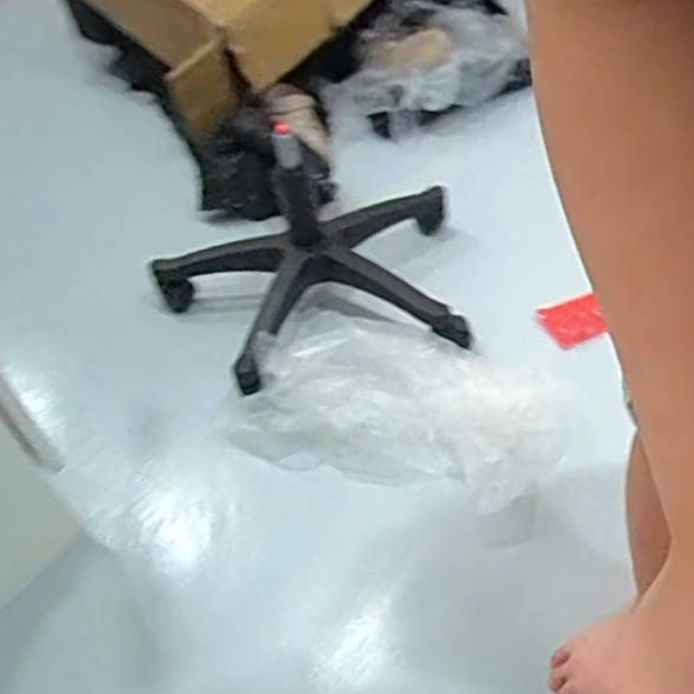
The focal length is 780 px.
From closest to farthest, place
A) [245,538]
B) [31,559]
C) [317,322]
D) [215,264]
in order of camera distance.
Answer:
[245,538] → [317,322] → [215,264] → [31,559]

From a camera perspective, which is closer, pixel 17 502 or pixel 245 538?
pixel 245 538

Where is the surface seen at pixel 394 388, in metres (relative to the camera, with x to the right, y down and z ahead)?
(0.062, 0.055, 1.007)

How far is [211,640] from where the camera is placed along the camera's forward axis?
36.13 inches

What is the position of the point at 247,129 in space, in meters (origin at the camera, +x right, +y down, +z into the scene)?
(-0.177, -0.389, 1.465)

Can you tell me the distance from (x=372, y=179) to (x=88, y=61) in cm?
79.7

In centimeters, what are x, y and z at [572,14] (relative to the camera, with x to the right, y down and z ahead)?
(7.6, -11.2, 27.0)

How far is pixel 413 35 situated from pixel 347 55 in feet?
0.437

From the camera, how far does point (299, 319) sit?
46.02 inches

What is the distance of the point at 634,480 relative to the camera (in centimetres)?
68.0

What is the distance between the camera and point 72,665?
2.941 feet

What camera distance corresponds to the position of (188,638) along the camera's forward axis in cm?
91.9

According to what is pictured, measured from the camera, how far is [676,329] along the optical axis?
0.259 meters

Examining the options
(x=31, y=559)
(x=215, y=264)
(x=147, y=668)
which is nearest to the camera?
(x=147, y=668)

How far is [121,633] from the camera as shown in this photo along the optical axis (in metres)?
0.924

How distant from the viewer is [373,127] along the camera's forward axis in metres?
1.504

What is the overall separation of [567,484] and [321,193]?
657 mm

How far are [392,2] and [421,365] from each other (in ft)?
3.033

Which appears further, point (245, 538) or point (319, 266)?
point (319, 266)

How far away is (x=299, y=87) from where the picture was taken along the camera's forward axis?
5.043 feet

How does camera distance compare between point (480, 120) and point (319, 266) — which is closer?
point (319, 266)

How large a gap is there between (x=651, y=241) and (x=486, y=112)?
1.292 m

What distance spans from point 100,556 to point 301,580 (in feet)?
0.846
